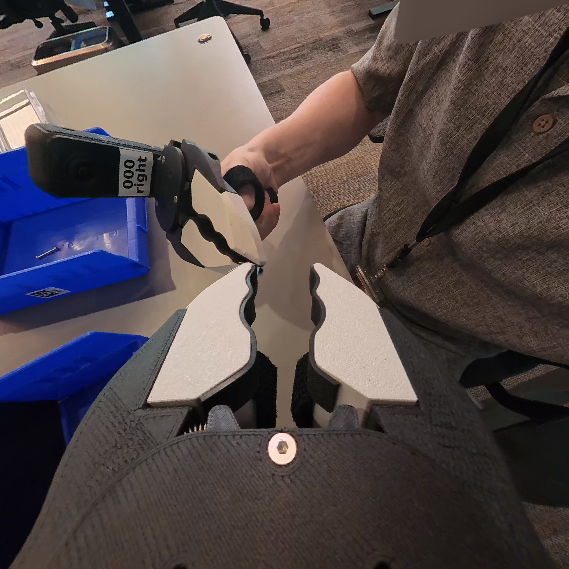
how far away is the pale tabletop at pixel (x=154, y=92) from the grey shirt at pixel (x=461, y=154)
60.9 centimeters
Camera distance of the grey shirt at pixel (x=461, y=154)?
22.3 centimeters
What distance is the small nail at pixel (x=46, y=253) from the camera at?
40.1 centimeters
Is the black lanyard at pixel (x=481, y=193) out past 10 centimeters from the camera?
yes
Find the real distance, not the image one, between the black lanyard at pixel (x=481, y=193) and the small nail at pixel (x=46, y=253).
60.7 centimeters
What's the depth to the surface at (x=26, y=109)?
53.0 centimeters
